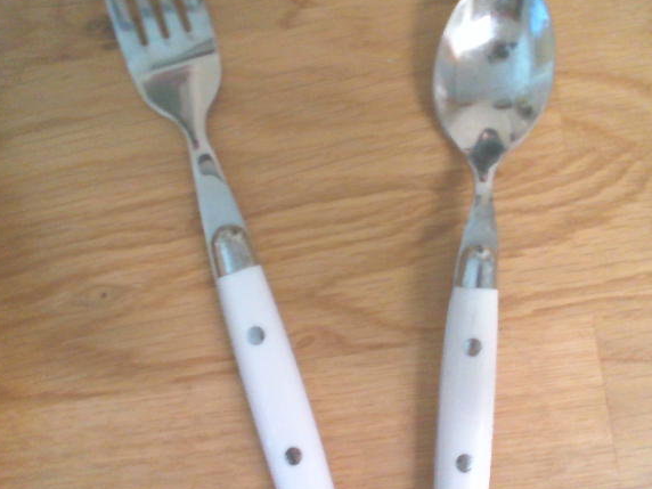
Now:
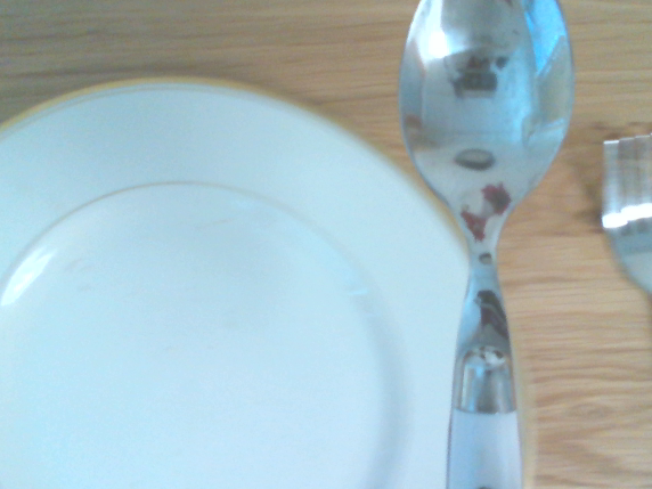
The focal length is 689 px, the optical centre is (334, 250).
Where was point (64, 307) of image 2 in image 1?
out of view
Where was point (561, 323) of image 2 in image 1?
[67, 183]
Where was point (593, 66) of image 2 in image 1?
out of view
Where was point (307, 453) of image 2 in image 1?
out of view
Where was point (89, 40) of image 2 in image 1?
out of view
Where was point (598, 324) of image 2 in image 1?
[117, 176]
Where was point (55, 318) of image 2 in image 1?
out of view
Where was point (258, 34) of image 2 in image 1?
out of view
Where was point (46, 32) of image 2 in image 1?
out of view
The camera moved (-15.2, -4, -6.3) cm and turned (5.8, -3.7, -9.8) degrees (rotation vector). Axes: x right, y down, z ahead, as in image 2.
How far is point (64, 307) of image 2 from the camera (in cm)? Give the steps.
Same point in image 1: out of view, so can't triangulate
Estimated depth ≈ 28.2 cm
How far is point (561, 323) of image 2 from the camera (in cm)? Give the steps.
Same point in image 1: (67, 183)
Lens distortion: small
Corrected for the turn = (67, 183) rotated by (-5.8, 3.7, 9.8) degrees = (128, 214)
Disparity in x = 128 − 561 = -433 px
Pixels from centre = 128 − 334 = -206 px
Depth = (focal length × move right − pixels from centre × move ahead) ÷ disparity = (689 × (-15.2) − (-206) × (-6.3)) ÷ (-433) = (-10472.8 − 1297.8) ÷ (-433) = -11770.6 ÷ (-433) = 27.2 cm
